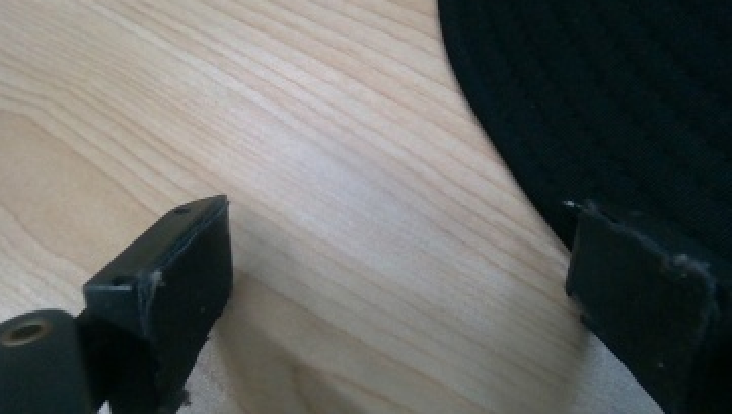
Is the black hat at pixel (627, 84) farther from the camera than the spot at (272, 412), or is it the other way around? The black hat at pixel (627, 84)
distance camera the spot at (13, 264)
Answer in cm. 10.9cm
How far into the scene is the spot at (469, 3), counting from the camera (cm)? 15.2cm
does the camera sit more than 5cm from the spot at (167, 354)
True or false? True
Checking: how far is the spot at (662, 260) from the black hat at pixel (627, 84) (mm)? 75mm
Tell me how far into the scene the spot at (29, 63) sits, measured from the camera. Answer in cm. 14.1cm
